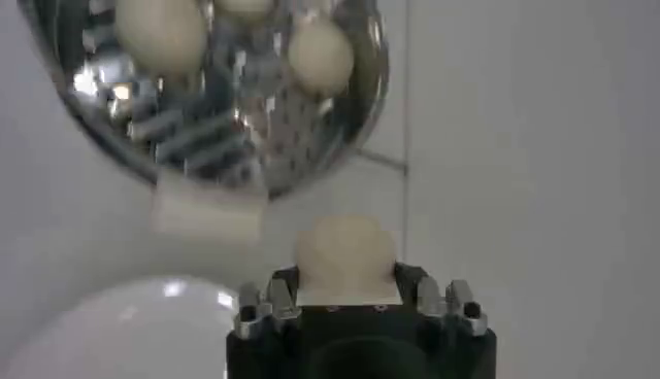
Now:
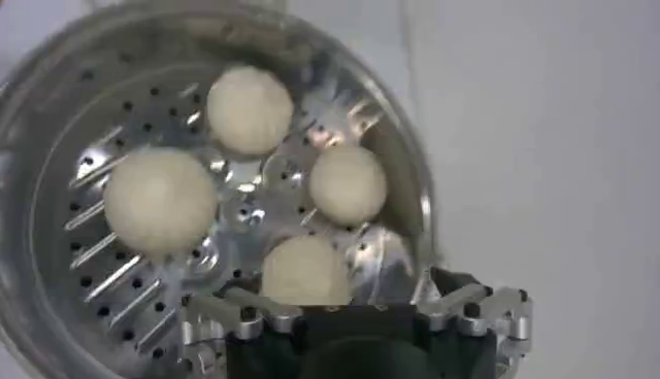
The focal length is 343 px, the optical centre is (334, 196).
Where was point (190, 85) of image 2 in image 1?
out of view
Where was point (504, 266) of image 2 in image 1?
[454, 177]
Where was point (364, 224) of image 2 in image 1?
[328, 100]
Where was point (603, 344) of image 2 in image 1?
[514, 232]
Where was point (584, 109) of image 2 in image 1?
[540, 36]
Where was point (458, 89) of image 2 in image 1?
[444, 20]
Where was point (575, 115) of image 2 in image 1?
[533, 42]
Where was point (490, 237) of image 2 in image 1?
[447, 153]
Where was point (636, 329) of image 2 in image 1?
[539, 216]
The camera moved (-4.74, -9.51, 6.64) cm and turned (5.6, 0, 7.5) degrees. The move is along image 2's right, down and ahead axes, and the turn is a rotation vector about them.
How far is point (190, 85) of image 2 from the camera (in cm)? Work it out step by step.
Match in image 1: out of view, so can't triangulate
Depth ≈ 29.7 cm
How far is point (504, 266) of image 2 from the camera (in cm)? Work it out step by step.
Match in image 1: (454, 177)
Lens distortion: small
Without the rotation = (454, 177) rotated by (-5.6, 0, -7.5) degrees = (452, 195)
Shift in y = 195 − 266 = -71 px
Pixels from centre = 195 − 196 = -1 px
Depth = (focal length × move down − pixels from centre × move ahead) / shift = (343 × (-9.51) − (-1) × 6.64) / (-71) = (-3261.93 − (-6.64)) / (-71) = -3255.29 / (-71) = 45.8 cm
